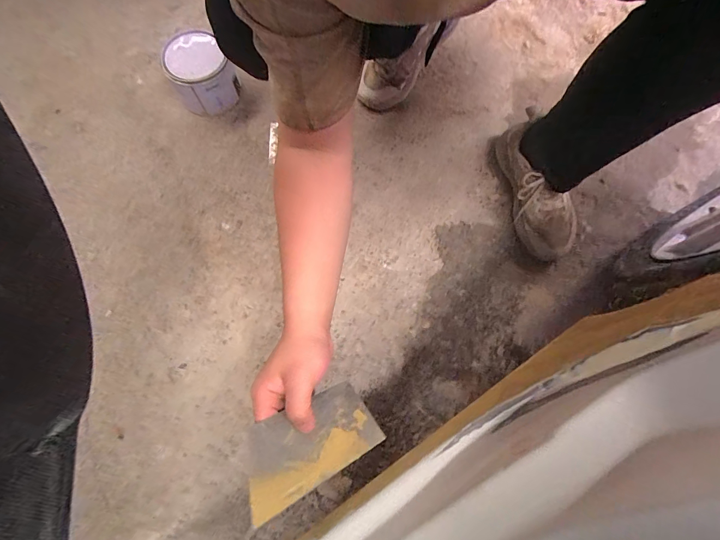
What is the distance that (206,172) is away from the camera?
0.709 meters

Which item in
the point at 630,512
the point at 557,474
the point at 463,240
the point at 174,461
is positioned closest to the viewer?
the point at 630,512

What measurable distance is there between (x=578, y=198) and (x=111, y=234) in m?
0.960

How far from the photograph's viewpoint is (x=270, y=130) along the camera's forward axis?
739 millimetres

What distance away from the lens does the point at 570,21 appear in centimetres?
86.4

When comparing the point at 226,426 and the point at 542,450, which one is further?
the point at 226,426

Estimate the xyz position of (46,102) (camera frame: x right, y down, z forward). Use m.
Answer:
(-0.631, -0.336, 0.691)

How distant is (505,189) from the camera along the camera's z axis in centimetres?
71.1

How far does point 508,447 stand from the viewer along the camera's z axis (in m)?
0.300

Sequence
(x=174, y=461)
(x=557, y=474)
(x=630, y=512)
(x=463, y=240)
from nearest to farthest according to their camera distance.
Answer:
1. (x=630, y=512)
2. (x=557, y=474)
3. (x=174, y=461)
4. (x=463, y=240)

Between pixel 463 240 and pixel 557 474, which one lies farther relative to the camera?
pixel 463 240

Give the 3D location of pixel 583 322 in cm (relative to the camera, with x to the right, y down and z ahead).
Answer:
(25.6, 6.0, 39.3)

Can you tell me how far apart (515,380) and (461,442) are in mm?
86

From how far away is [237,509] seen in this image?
1.811 feet

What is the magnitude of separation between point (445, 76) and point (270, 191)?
49.2cm

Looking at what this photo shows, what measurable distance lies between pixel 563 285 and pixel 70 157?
1011 mm

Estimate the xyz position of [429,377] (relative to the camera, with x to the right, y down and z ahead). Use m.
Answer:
(0.125, 0.194, 0.621)

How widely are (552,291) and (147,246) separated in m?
0.794

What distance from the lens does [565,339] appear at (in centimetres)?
38.4

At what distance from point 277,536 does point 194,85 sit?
82.4 cm

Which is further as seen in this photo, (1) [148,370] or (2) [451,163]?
(2) [451,163]

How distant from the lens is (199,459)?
22.35 inches

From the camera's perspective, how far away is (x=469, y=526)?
276 mm
